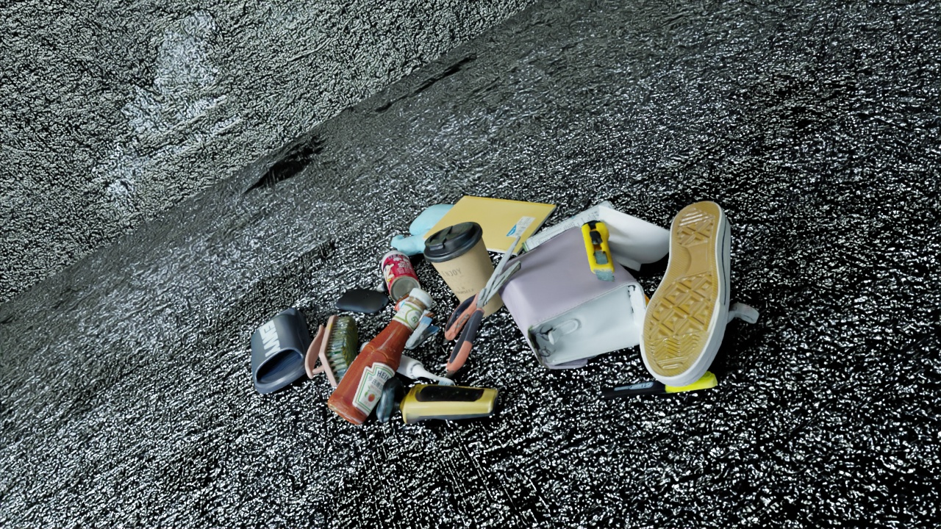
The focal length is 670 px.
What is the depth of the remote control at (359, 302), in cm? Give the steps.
Edges: (339, 298), (387, 303)
True span across the view ≈ 8.7 cm
Span in pixels = sqrt((387 - 339)^2 + (303 - 298)^2) = 48 px
Depth = focal length * true span / span in pixels = 670 * 8.7 / 48 = 121.4 cm
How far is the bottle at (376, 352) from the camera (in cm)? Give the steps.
Edges: (423, 291), (342, 417)
True span across the view ≈ 20.9 cm
Span in pixels = sqrt((423 - 342)^2 + (417 - 291)^2) = 150 px
Depth = focal length * true span / span in pixels = 670 * 20.9 / 150 = 93.4 cm
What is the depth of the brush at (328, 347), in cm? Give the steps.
Edges: (345, 315), (311, 378)
True span across the view ≈ 11.4 cm
Span in pixels = sqrt((345 - 311)^2 + (378 - 315)^2) = 72 px
Depth = focal length * true span / span in pixels = 670 * 11.4 / 72 = 106.1 cm
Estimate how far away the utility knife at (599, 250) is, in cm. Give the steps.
Edges: (592, 220), (605, 280)
True span across the view ≈ 7.5 cm
Span in pixels = sqrt((605 - 592)^2 + (280 - 220)^2) = 61 px
Depth = focal length * true span / span in pixels = 670 * 7.5 / 61 = 82.4 cm
